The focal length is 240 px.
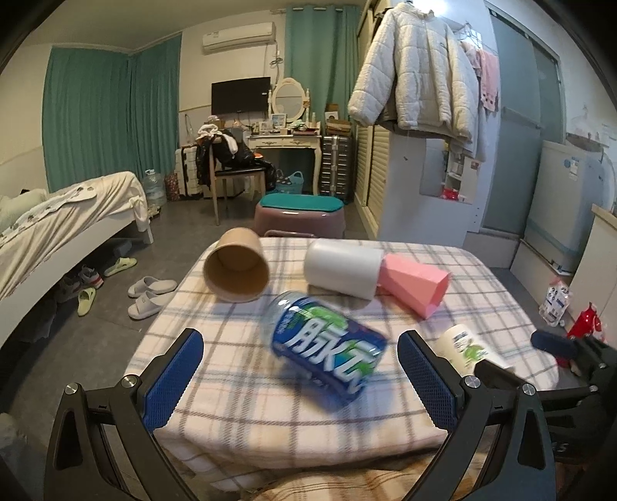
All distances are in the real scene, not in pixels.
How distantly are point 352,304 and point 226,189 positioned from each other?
2.19m

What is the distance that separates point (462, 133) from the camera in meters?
0.75

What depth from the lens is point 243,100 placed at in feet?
7.33

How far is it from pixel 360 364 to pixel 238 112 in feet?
9.72

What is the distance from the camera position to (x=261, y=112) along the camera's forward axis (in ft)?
7.63

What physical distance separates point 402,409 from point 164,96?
12.382 feet

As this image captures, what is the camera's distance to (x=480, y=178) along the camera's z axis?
108.8 centimetres

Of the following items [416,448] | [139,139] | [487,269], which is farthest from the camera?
[139,139]

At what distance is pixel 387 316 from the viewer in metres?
0.29

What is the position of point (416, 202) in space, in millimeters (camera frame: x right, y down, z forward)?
(661, -347, 1203)

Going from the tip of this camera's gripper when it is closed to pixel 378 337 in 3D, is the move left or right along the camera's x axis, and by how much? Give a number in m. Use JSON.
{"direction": "right", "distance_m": 0.066}

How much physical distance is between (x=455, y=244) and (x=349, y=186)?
1.37 metres

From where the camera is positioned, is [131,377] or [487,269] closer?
[131,377]

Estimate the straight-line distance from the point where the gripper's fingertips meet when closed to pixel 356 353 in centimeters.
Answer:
6.8

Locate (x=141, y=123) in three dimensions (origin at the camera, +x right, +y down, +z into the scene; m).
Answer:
(-2.336, -2.069, 2.464)

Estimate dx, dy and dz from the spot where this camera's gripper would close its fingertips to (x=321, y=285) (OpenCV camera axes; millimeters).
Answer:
(31, -4, 196)

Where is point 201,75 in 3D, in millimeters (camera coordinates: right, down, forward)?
(-1252, -2392, 2100)

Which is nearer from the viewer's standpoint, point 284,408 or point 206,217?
point 284,408

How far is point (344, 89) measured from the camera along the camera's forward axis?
6.953 ft

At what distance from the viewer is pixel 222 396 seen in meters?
0.19

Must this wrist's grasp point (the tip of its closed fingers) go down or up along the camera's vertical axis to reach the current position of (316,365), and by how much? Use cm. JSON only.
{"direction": "down", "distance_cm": 4.8}

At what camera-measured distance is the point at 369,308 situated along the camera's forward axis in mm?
311

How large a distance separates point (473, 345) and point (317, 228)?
66.2 cm

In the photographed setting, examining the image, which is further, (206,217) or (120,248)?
(206,217)

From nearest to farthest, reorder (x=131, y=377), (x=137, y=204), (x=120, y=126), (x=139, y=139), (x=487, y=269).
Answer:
(x=131, y=377) → (x=487, y=269) → (x=137, y=204) → (x=120, y=126) → (x=139, y=139)

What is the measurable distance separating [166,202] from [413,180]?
2.74 m

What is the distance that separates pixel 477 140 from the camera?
899 mm
